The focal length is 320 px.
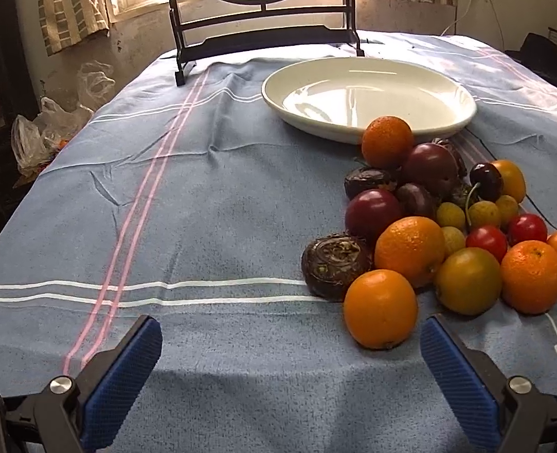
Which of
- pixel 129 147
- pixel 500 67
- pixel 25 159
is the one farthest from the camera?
pixel 25 159

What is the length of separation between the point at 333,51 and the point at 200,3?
31.72 inches

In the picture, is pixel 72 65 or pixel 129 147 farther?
pixel 72 65

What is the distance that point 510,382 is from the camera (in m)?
0.060

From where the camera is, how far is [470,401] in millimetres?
66

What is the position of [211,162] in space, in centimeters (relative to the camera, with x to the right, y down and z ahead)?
(-6.5, -6.2, 29.7)

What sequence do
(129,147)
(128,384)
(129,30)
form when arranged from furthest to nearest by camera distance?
1. (129,30)
2. (129,147)
3. (128,384)

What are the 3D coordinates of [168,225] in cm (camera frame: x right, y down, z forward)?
(-8.7, -0.1, 23.9)

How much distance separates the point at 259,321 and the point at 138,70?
141.1cm

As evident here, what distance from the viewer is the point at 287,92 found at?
37.9 centimetres

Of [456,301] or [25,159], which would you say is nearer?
[456,301]

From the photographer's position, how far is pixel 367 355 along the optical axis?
14.0 centimetres

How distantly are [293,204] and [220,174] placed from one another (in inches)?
3.13

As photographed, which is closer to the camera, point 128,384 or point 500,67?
point 128,384

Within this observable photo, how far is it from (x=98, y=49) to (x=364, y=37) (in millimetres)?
1161

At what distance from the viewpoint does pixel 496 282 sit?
0.460ft

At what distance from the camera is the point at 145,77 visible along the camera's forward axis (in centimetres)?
55.6

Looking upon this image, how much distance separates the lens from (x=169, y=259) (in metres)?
0.213

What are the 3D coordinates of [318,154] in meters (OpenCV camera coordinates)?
(0.037, -0.067, 0.290)

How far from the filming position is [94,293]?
19.4 centimetres

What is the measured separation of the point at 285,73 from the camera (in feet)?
1.291

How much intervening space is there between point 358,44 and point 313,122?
38.0 centimetres

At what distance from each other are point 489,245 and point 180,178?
0.851ft
